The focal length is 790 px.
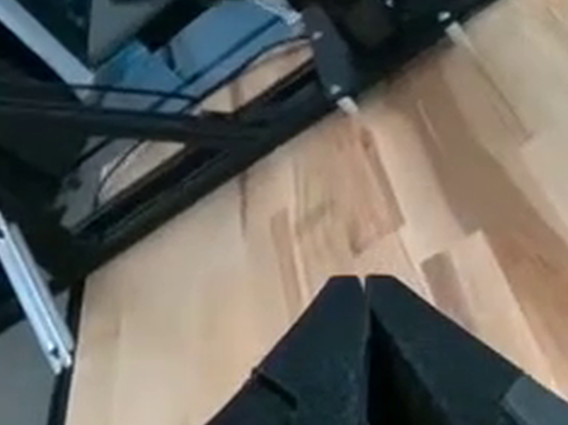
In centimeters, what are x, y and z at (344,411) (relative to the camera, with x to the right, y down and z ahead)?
(0.5, 1.7, 6.8)

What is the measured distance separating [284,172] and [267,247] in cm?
8.3

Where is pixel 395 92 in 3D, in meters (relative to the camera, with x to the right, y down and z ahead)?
(0.092, -0.098, 0.639)

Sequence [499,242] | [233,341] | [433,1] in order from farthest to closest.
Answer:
[433,1] > [233,341] > [499,242]

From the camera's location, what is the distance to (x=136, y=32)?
0.999 m

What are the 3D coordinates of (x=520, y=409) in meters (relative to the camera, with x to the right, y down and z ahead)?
(0.021, 0.017, 0.068)

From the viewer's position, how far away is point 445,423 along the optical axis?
0.220 feet

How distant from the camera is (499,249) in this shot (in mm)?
465

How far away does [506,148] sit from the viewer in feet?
1.691

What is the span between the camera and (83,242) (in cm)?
75.2

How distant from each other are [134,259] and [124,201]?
0.246 ft

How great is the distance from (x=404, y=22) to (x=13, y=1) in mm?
3114

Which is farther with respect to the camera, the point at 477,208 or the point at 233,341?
the point at 233,341

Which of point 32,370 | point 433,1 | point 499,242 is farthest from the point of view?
point 32,370

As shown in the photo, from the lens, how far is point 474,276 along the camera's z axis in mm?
463

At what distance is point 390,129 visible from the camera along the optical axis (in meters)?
0.611

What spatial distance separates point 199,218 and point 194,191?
3.0cm

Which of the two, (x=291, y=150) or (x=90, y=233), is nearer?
(x=291, y=150)

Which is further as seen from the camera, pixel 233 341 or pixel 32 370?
pixel 32 370

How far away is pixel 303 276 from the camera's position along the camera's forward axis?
0.563 meters

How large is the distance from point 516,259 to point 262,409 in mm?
408

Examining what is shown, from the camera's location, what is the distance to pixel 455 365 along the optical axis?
0.077 metres

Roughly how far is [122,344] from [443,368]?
60.3 centimetres
